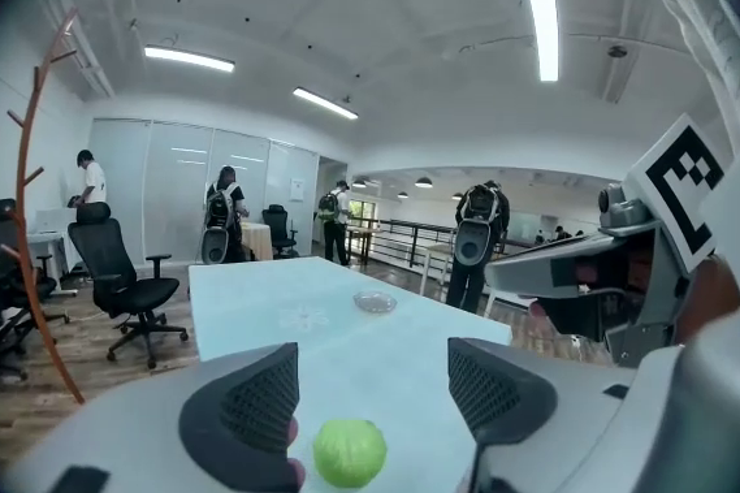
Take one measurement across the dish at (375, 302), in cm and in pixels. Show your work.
Real size ≈ 16.2 cm
Edge pixels: (354, 302), (397, 302)
Size in pixels = 397 - 354 = 43 px
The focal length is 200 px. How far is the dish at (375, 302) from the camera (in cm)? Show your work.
Depth = focal length · real size / size in pixels = 200 · 16.2 / 43 = 75.3 cm
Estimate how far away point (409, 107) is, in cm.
325.6
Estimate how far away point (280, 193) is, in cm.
337.8
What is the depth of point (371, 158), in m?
4.122
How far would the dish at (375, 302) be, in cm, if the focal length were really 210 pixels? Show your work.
Depth = focal length · real size / size in pixels = 210 · 16.2 / 43 = 79.1 cm
